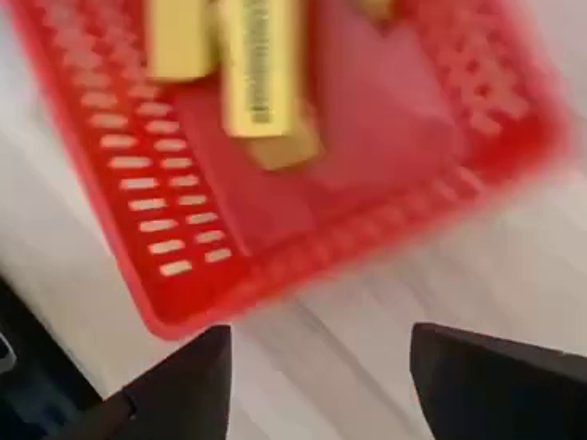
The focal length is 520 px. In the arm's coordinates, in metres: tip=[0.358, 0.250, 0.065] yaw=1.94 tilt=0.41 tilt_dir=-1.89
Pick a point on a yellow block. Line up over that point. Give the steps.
Yellow block: pixel (179, 37)
Where the gripper would land: (377, 294)
Error right in the image ≈ -0.066 m
Error up in the image ≈ 0.087 m
Image right, in the arm's axes = (cos(yaw), sin(yaw)) = (cos(1.94), sin(1.94)) = (-0.361, 0.933)
Image up, in the arm's axes = (-sin(yaw), cos(yaw)) = (-0.933, -0.361)
Move = error right × image right + error up × image up = -0.066 × (-0.361, 0.933) + 0.087 × (-0.933, -0.361) = (-0.057, -0.093) m
New position = tip + move = (0.358, 0.250) + (-0.057, -0.093) = (0.301, 0.157) m
Distance to move = √((-0.057)² + (-0.093)²) = 0.109 m
Lined up before moving (within 0.02 m)? 0.109 ≥ 0.02, so no
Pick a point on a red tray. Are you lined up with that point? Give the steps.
Red tray: pixel (173, 183)
Where the gripper would land: (377, 294)
Error right in the image ≈ -0.065 m
Error up in the image ≈ 0.037 m
Image right, in the arm's axes = (cos(yaw), sin(yaw)) = (cos(1.94), sin(1.94)) = (-0.361, 0.933)
Image up, in the arm's axes = (-sin(yaw), cos(yaw)) = (-0.933, -0.361)
Move = error right × image right + error up × image up = -0.065 × (-0.361, 0.933) + 0.037 × (-0.933, -0.361) = (-0.011, -0.074) m
New position = tip + move = (0.358, 0.250) + (-0.011, -0.074) = (0.347, 0.176) m
Distance to move = √((-0.011)² + (-0.074)²) = 0.075 m
Lined up (within 0.02 m)? 0.075 ≥ 0.02, so no
